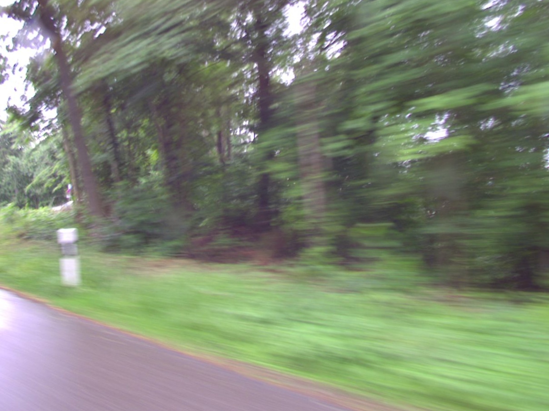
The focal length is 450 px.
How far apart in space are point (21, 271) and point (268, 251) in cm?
615

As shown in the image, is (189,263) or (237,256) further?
(189,263)

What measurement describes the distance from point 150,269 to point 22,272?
2.82 metres

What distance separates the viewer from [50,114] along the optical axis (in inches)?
543

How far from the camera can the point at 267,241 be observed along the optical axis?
12.8 meters

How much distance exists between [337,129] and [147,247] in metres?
5.65

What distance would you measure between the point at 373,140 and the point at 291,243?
9.60 meters

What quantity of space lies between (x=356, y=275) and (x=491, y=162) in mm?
3918

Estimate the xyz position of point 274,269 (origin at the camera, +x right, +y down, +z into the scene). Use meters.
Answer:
(-0.01, 1.41, 10.37)

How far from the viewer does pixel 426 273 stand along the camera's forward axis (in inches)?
367

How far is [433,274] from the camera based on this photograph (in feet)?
36.0

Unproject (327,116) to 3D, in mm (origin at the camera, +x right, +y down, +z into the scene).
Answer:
(1120, -1870, 9983)

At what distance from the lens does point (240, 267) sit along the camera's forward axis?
11589 mm

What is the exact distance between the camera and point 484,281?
8.64m

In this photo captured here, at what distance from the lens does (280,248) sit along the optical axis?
11240mm

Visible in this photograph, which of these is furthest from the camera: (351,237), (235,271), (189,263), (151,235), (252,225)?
(252,225)

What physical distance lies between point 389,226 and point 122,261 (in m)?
8.83

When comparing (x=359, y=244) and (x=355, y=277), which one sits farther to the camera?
(x=359, y=244)

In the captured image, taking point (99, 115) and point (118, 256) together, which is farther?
point (99, 115)

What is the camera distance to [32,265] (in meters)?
8.41

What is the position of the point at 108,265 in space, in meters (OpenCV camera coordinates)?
(-3.75, 1.33, 9.94)

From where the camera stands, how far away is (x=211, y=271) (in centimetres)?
1061

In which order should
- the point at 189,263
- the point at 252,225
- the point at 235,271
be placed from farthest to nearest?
the point at 252,225
the point at 189,263
the point at 235,271
